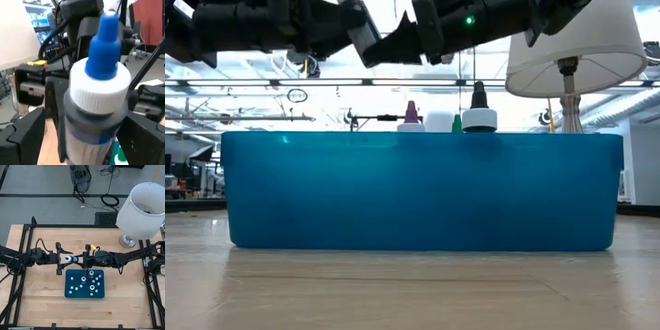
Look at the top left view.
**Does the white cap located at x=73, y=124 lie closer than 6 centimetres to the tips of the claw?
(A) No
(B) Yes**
(B) Yes

